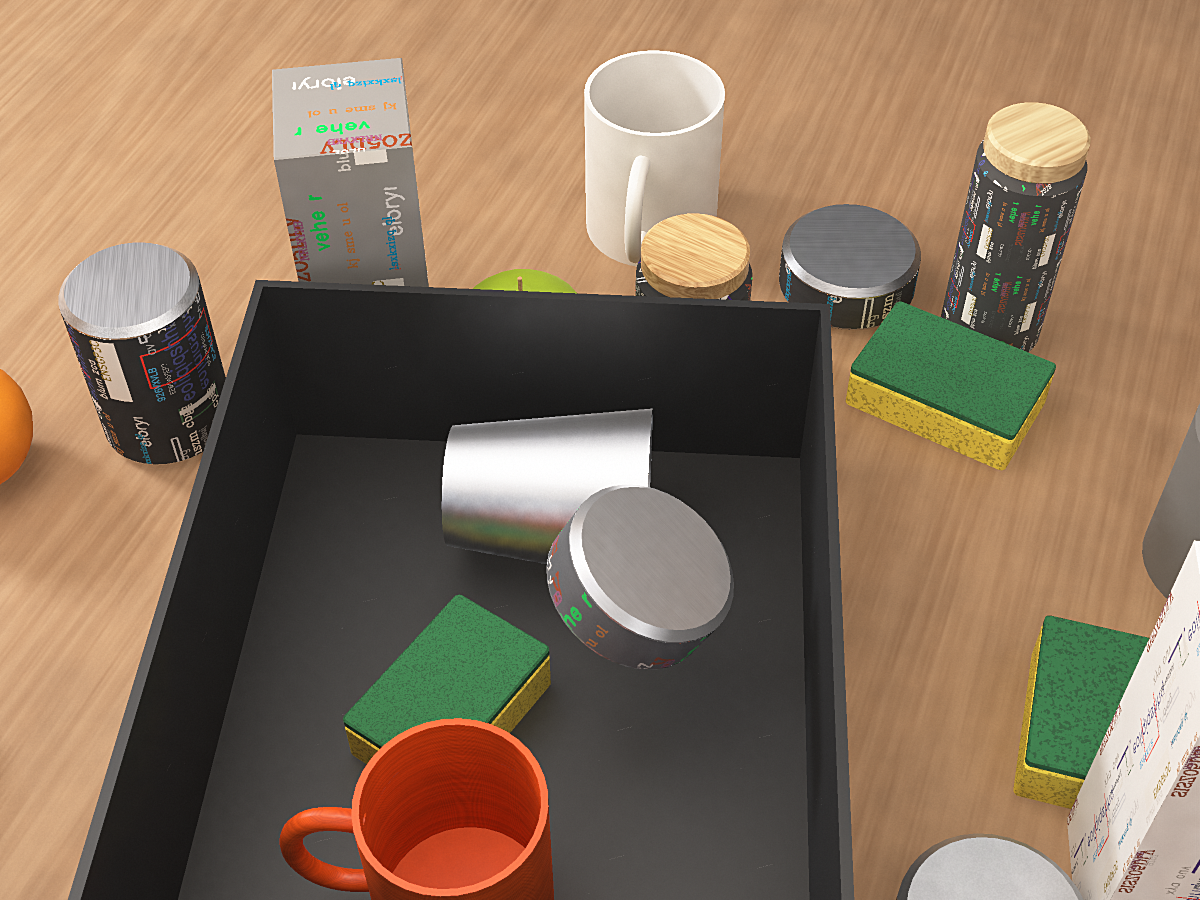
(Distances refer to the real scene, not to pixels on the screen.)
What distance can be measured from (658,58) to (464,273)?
0.595 ft

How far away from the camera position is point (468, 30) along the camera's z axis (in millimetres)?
1183

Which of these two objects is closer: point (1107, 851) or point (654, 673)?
point (1107, 851)

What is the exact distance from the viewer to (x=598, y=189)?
3.233 ft

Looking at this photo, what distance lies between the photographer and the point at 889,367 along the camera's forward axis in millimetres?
907

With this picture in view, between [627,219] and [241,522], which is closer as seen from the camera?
[241,522]

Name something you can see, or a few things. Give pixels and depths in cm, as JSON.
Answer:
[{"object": "sponge", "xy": [1070, 705], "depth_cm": 75.8}, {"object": "cup", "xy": [536, 477], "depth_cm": 79.2}]

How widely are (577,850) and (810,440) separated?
24.7cm

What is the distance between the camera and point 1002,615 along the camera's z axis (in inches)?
32.86

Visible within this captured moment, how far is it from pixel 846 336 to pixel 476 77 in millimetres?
358

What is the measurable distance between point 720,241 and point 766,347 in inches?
3.03

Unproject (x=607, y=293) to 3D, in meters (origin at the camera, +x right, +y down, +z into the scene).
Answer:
(0.005, -0.098, 0.996)

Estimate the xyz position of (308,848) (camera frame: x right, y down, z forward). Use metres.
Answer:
(-0.137, 0.188, 0.746)

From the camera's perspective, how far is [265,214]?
3.436 ft

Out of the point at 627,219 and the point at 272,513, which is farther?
the point at 627,219

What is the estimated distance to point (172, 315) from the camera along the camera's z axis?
0.831 m

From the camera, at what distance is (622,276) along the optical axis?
100.7 cm

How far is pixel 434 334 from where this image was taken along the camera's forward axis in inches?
33.32
